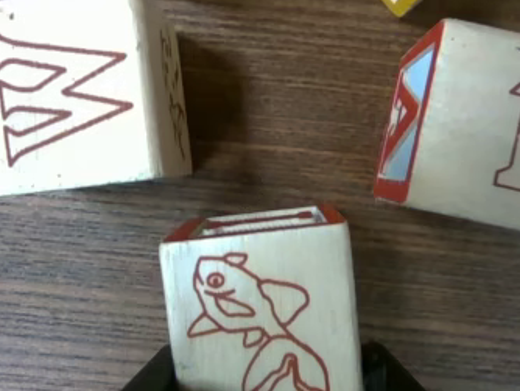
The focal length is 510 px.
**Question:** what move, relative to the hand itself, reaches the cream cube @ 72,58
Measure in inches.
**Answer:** 1.2 inches left, 2.2 inches up and 0.3 inches forward.

